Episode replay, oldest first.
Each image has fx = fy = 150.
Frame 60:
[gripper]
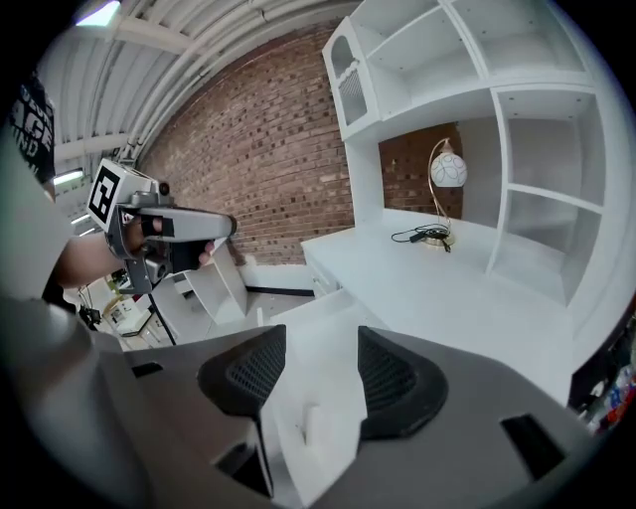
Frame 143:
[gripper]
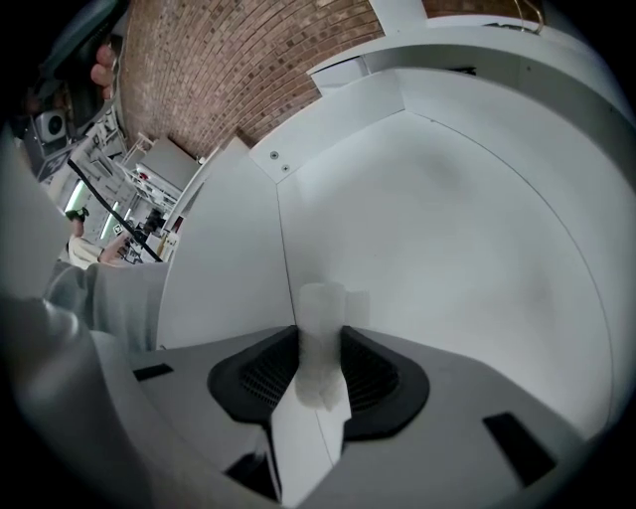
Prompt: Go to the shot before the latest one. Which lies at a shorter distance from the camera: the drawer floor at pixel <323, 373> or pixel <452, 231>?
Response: the drawer floor at pixel <323, 373>

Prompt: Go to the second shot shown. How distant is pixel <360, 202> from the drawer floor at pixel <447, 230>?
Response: roughly 3.7 inches

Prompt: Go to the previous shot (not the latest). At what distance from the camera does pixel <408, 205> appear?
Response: roughly 38.6 inches

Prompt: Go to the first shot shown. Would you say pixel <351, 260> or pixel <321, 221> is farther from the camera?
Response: pixel <321, 221>

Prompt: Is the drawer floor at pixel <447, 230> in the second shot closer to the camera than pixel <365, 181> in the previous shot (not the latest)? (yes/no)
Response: yes

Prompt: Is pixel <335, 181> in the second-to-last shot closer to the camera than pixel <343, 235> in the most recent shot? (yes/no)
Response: no

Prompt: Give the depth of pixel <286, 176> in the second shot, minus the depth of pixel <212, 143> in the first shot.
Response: -34.9 inches

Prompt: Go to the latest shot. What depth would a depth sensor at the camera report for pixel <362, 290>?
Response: roughly 5.1 inches

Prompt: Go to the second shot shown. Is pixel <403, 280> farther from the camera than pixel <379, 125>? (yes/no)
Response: no

